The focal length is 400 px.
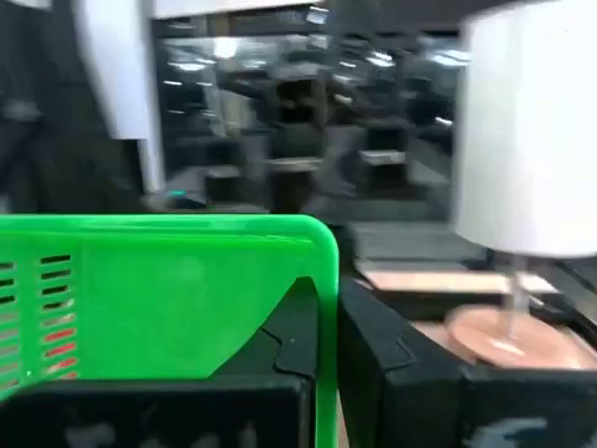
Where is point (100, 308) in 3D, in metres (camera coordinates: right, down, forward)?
(-0.079, 0.033, 0.157)

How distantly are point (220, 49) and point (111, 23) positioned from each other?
2.632 ft

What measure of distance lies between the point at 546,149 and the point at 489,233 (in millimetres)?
102

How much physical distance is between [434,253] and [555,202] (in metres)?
2.766

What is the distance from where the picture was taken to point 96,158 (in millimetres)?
571

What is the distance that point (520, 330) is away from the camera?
1.776ft

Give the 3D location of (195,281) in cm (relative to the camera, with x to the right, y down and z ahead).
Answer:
(-3.9, 2.2, 15.0)

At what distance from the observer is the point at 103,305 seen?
0.513 feet

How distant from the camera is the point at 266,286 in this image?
14.6 centimetres

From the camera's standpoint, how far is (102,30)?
9.203ft

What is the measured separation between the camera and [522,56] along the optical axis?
40.0 cm

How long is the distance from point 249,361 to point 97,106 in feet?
1.965

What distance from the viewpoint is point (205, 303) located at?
151 mm

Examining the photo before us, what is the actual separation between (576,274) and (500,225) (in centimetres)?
286.6

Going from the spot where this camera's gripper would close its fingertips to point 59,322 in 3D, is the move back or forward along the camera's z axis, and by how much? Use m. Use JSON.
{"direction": "forward", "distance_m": 0.044}

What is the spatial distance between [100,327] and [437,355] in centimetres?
13.9

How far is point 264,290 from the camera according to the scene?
147 millimetres

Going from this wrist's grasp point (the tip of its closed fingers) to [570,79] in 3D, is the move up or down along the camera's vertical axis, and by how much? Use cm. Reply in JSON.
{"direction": "up", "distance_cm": 15.5}

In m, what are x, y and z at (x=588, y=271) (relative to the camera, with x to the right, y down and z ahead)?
(1.957, 0.323, 2.776)

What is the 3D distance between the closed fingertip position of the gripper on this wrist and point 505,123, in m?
0.389

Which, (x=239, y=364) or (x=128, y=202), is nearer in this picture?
(x=239, y=364)

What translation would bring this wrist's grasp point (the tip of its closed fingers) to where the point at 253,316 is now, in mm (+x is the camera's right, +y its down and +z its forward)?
(-23, 16, 40)

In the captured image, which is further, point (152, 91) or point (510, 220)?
point (152, 91)

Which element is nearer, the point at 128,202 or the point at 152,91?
the point at 128,202

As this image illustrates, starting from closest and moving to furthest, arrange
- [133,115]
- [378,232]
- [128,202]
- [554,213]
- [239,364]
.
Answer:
[239,364] < [554,213] < [128,202] < [133,115] < [378,232]

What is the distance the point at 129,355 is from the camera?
0.158 metres

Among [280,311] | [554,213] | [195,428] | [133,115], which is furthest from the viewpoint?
[133,115]
